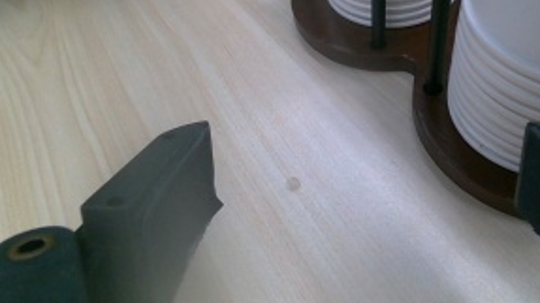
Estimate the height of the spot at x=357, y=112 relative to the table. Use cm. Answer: Its height is 0.0 cm.
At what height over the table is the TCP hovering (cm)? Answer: The drop is 6.0 cm.
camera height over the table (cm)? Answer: The camera is at 15.4 cm.
